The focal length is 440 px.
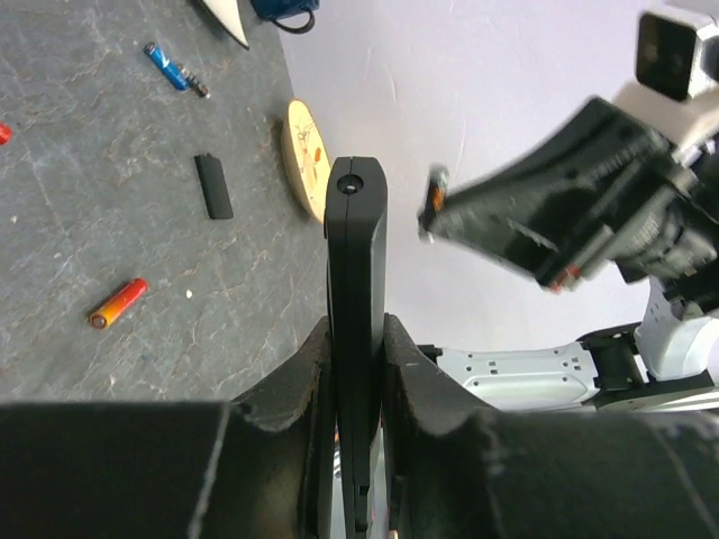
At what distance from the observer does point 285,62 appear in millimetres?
731

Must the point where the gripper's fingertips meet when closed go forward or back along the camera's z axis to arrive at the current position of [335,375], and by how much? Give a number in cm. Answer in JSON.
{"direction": "back", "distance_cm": 4.0}

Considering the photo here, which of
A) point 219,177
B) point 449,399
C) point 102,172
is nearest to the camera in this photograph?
point 449,399

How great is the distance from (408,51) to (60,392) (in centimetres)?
71.4

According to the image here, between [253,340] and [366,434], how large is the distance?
0.313 metres

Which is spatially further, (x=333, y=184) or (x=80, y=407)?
(x=333, y=184)

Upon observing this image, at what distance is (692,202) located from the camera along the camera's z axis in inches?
10.78

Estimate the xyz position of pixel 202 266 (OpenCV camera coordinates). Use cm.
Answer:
(-13.3, -0.3, 35.6)

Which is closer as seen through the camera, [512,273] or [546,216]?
[546,216]

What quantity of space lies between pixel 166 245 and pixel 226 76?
0.255 m

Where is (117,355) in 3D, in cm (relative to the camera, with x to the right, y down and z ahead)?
(-14.2, 4.9, 25.0)

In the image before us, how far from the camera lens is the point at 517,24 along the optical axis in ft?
2.326

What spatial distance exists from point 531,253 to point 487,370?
0.286 meters

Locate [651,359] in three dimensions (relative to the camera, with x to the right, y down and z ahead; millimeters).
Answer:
(318, 100, 487)

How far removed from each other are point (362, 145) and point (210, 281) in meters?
0.487

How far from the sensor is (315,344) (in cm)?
11.5

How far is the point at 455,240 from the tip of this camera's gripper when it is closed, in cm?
11.3

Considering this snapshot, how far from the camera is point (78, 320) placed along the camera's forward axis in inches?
9.00

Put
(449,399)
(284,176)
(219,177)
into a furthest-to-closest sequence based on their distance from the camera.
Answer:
(284,176)
(219,177)
(449,399)

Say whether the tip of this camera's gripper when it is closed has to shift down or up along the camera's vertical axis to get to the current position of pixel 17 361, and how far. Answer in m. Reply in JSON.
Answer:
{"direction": "down", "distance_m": 0.021}

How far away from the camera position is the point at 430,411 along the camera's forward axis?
7.3 centimetres

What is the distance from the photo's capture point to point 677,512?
0.095 feet

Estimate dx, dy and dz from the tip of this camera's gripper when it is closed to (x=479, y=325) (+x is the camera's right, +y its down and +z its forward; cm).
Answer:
(21.2, 8.2, 67.1)

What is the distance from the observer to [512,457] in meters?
0.031

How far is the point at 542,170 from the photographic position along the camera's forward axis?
24.3cm

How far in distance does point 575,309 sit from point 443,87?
0.457 meters

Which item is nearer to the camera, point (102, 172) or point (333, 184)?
point (333, 184)
